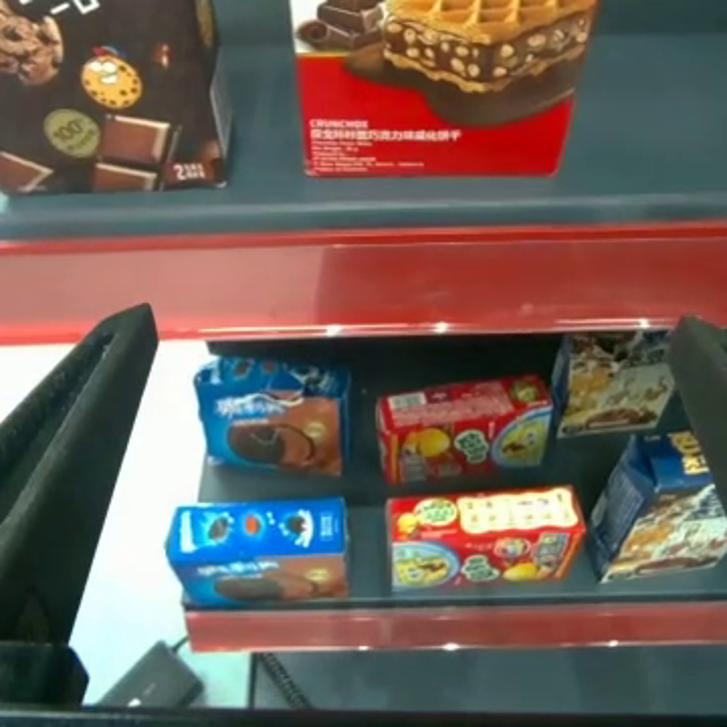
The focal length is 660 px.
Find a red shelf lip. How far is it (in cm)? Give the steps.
Location: (443, 273)
Endpoints: (454, 228), (456, 333)
Size in pixels = sqrt((456 - 454)^2 + (333 - 228)^2) = 105 px
Physical size: about 3.7 cm
Depth = focal length * physical size / size in pixels = 660 * 3.7 / 105 = 23.3 cm
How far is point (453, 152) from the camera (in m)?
0.218
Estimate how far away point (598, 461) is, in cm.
57.3
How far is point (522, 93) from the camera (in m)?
0.202
